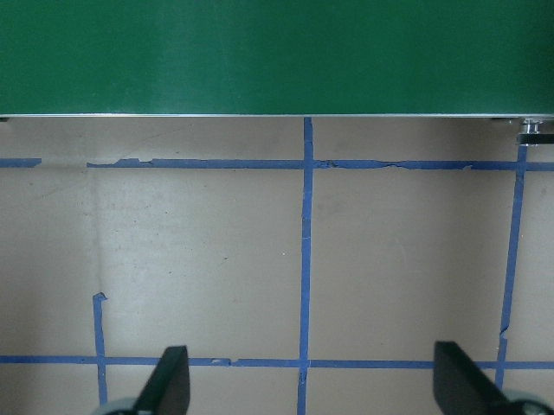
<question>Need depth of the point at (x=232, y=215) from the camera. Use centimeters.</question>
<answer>46.3 cm.</answer>
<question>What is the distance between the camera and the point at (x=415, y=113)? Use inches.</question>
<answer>14.6 in.</answer>
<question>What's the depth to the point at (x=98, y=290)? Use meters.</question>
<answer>0.479 m.</answer>
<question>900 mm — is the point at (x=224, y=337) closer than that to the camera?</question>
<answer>Yes.</answer>
